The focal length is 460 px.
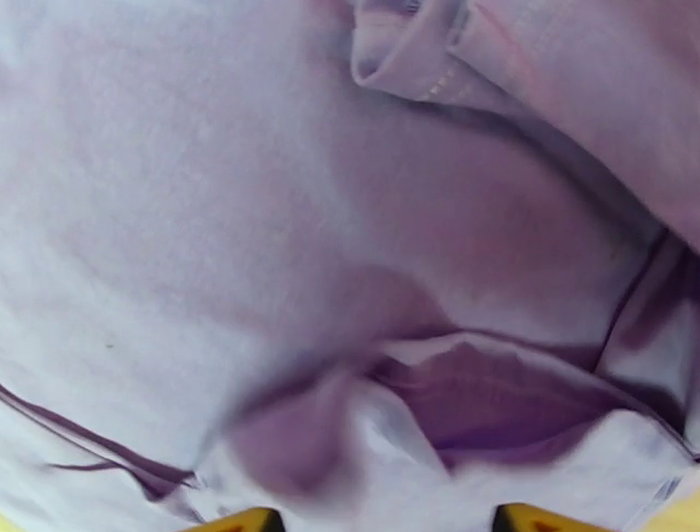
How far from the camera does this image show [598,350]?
13.0cm

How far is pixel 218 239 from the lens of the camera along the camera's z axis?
0.393 ft

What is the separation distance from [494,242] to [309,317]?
0.054 metres

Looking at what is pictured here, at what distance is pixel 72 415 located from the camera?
0.134 meters

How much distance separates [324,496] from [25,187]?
139 mm

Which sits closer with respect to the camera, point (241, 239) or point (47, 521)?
point (241, 239)

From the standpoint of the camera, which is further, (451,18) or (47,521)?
(47,521)

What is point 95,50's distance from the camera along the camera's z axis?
0.104 metres

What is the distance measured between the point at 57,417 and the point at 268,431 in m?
0.084

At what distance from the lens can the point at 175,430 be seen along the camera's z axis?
0.446 feet

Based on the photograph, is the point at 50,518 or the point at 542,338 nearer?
the point at 542,338

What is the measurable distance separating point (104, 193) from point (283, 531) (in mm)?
100

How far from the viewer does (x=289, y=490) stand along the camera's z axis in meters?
0.134

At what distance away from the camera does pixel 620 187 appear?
4.60 inches

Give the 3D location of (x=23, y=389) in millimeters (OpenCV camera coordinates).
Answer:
(-123, 42, 132)

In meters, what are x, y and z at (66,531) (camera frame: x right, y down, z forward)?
(-0.137, 0.119, 0.153)

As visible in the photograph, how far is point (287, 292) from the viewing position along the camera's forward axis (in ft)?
0.407

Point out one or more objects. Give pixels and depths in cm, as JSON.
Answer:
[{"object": "shirt", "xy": [256, 208], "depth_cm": 11.8}]
